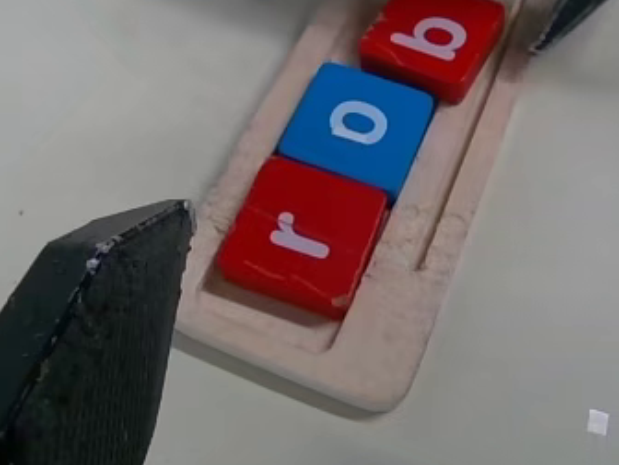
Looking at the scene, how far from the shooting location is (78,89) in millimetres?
192

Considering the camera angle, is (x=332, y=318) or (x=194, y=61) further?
(x=194, y=61)

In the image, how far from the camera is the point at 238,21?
0.203m

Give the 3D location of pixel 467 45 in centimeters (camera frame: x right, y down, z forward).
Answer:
(4.1, -4.9, 18.6)

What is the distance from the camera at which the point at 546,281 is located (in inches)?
6.54

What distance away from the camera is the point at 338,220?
166 millimetres

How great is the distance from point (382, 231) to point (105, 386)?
0.102 meters

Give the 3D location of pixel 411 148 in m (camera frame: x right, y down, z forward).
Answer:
(0.025, -0.021, 0.175)

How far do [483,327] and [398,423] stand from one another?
0.029 metres

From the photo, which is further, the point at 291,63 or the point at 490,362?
the point at 291,63

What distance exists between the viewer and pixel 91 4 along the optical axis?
0.671 ft

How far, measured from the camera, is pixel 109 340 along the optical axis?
7.7 cm

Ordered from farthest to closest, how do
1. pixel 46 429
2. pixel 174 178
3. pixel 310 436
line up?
1. pixel 174 178
2. pixel 310 436
3. pixel 46 429

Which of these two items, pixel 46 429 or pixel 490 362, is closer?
pixel 46 429

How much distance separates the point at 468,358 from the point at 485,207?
0.038m

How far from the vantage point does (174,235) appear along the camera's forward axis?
0.099 metres

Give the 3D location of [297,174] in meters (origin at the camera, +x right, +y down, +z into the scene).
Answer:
(-0.003, -0.014, 0.172)

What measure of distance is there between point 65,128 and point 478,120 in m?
0.104

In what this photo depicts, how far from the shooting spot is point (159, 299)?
93 millimetres

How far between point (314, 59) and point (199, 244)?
6.0cm

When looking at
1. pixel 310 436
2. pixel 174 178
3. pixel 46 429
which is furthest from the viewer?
pixel 174 178

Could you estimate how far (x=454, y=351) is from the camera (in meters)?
0.160

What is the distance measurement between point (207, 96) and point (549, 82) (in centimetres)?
9.2
